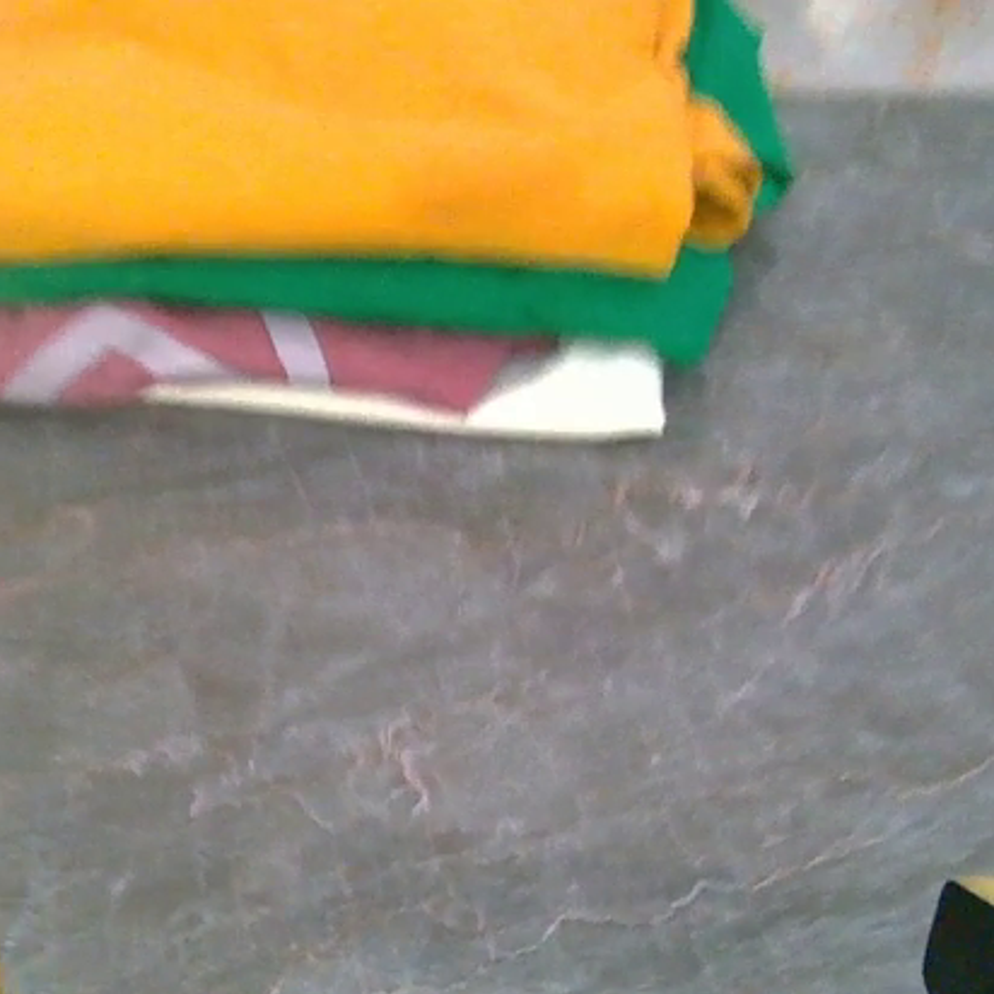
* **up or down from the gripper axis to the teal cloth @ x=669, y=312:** up
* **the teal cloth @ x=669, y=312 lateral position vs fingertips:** 5 cm to the right
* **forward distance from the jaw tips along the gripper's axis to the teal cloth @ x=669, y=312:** 19 cm
